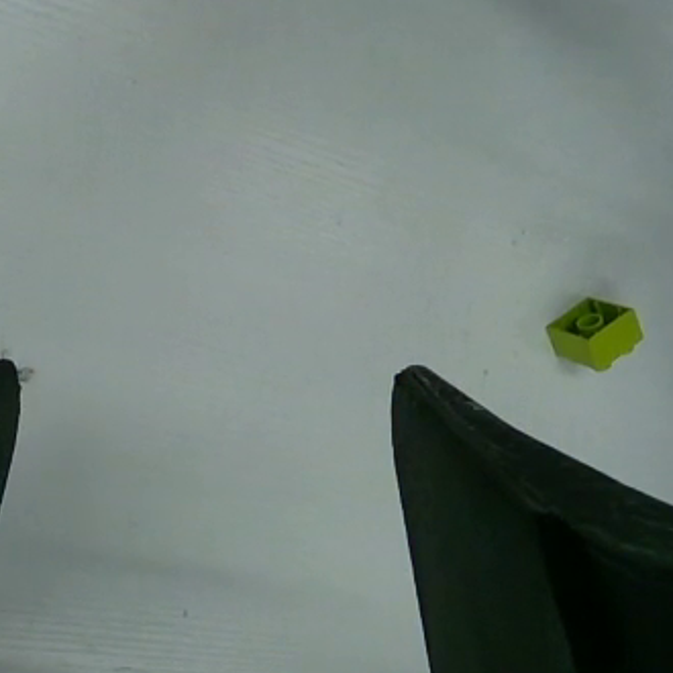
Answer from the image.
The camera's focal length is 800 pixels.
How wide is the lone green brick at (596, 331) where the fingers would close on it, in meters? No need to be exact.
I'd say 0.04 meters.
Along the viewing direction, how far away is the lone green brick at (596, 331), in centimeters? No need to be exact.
The depth is 40 centimeters.
